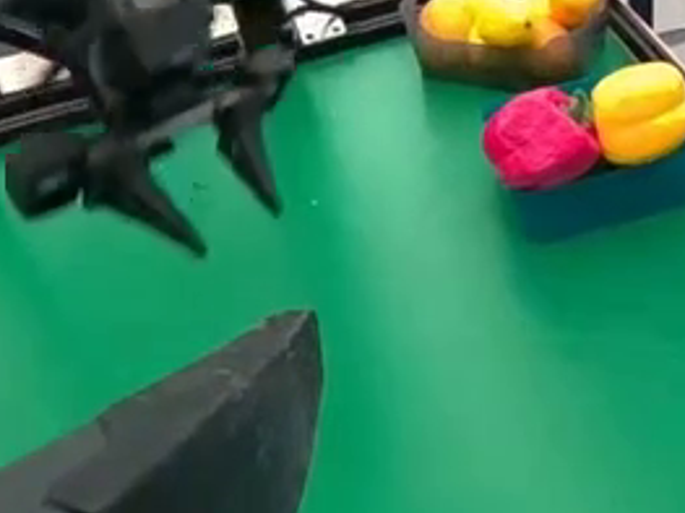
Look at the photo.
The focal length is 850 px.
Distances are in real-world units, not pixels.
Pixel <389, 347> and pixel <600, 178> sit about 21.5 cm from each other.
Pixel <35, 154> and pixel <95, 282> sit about 31.7 cm from each other.
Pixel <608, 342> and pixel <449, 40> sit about 37.4 cm from each other.
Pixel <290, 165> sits 84.7 cm from the camera.
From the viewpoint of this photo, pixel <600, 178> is 65.6 cm away.
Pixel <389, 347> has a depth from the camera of 66.4 cm.
